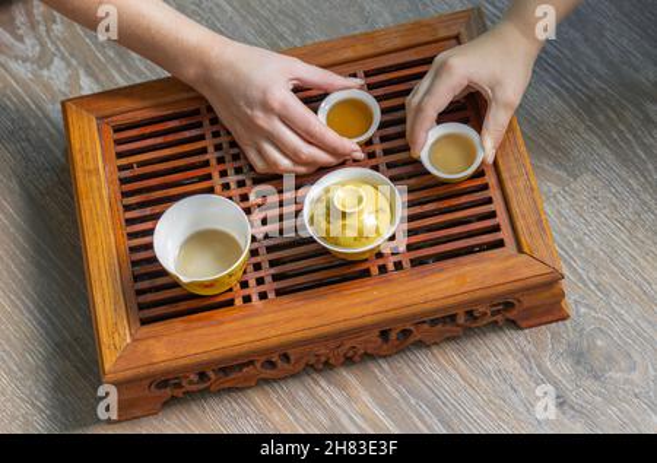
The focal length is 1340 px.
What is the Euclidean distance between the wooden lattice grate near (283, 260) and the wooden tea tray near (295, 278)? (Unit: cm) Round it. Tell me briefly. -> Roughly 3 centimetres in a straight line.
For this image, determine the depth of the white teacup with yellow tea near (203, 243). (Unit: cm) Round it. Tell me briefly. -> I'd estimate 124 centimetres.
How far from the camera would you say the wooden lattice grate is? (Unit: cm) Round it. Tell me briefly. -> 125 centimetres from the camera.
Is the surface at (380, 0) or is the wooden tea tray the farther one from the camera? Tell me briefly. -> The surface at (380, 0) is the more distant one.
